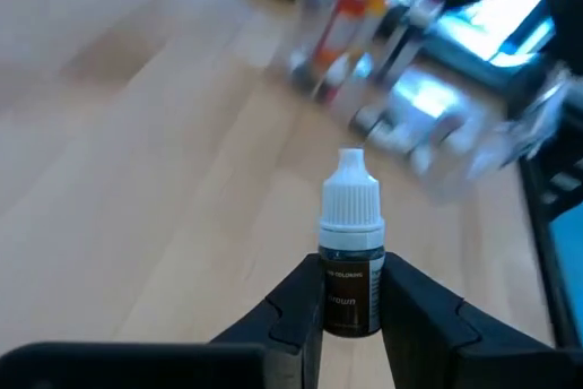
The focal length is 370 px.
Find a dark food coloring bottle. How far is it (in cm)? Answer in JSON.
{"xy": [350, 223], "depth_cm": 9.1}
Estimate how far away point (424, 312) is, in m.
0.067
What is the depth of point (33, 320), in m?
0.191
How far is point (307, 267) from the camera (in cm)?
9.1
